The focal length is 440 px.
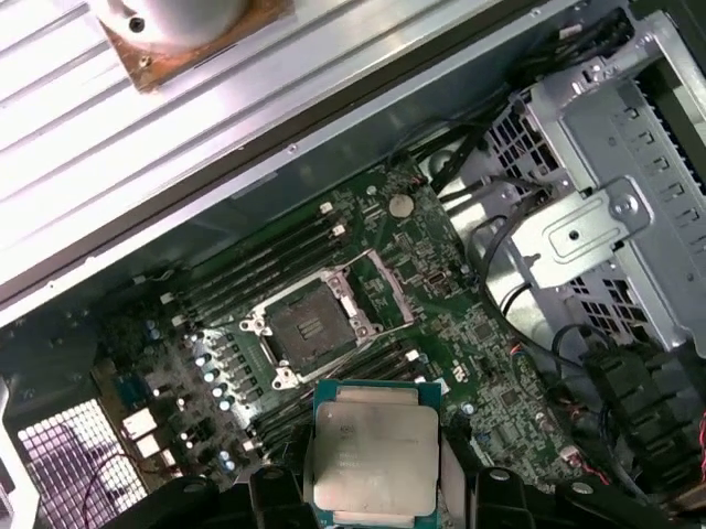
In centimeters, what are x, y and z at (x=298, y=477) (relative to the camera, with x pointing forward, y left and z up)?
(11.9, 1.5, -5.7)

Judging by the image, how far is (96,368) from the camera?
341mm

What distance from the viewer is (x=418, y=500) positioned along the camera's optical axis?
149mm

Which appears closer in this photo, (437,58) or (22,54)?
(437,58)

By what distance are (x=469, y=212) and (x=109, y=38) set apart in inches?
13.91

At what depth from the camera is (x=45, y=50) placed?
39.3 cm

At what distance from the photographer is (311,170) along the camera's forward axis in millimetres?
289

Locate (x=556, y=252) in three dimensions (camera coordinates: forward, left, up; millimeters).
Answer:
(280, -132, 11)

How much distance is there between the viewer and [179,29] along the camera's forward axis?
35.8 cm

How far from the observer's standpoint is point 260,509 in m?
0.094

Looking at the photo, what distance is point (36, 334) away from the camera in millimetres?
266

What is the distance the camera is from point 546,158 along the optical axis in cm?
29.7

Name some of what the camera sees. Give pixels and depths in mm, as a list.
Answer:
- cpu [375,457]: 151 mm
- socket [302,327]: 362 mm

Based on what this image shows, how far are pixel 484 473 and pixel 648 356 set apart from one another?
0.774 ft

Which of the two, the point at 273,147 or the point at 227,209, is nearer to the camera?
the point at 273,147

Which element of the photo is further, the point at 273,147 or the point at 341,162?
the point at 341,162

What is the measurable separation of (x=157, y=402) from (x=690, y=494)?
38.0 centimetres

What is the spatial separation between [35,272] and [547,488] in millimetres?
385
